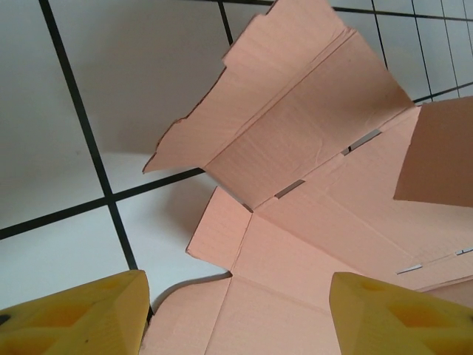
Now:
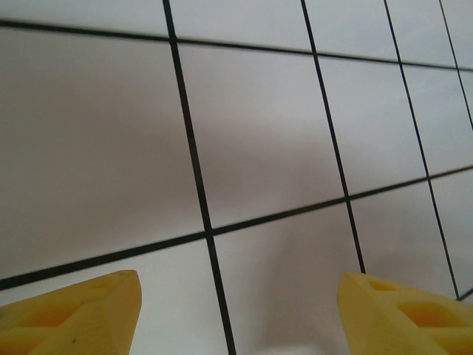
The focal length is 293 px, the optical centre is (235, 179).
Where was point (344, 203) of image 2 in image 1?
[216, 2]
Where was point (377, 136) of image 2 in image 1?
out of view
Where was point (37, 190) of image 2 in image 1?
out of view
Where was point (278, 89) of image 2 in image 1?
out of view
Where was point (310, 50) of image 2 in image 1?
out of view
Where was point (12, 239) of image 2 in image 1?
out of view
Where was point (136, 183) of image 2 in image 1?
out of view
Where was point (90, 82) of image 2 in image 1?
out of view
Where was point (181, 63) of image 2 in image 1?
out of view
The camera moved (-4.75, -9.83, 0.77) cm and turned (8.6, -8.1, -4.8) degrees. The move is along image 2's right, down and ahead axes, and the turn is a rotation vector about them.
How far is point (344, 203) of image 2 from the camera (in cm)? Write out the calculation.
In image 1: (216, 2)
Lens distortion: small
Without the rotation = (216, 2) rotated by (-8.6, 8.1, 4.8) degrees = (270, 58)
Shift in y = 58 - 203 = -145 px
Pixels from centre = 58 - 179 = -121 px
Depth = (focal length * move down - pixels from centre * move ahead) / shift = (293 * (-9.83) - (-121) * 0.77) / (-145) = (-2880.19 - (-93.17)) / (-145) = -2787.02 / (-145) = 19.2 cm
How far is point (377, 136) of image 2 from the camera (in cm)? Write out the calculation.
In image 1: out of view, so can't triangulate
Depth by eye: about 21.6 cm
